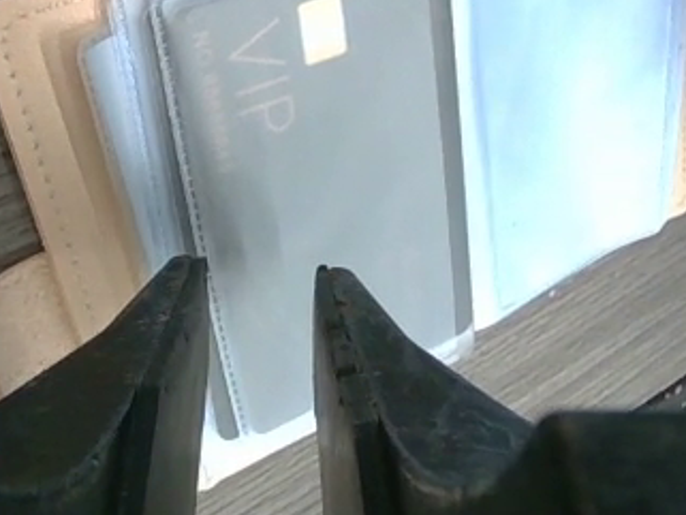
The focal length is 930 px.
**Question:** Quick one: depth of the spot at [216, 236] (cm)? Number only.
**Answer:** 15.7

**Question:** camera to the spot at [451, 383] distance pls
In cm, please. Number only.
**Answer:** 9.7

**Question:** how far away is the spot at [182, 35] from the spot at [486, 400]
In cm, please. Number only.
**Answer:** 7.7

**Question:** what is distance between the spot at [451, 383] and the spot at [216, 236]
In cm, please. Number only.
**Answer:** 7.0

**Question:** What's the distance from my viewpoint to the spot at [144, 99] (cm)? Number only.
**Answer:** 14.0

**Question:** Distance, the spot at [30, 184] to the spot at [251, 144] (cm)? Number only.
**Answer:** 3.6

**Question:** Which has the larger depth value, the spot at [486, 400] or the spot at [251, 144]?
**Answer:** spot at [251, 144]

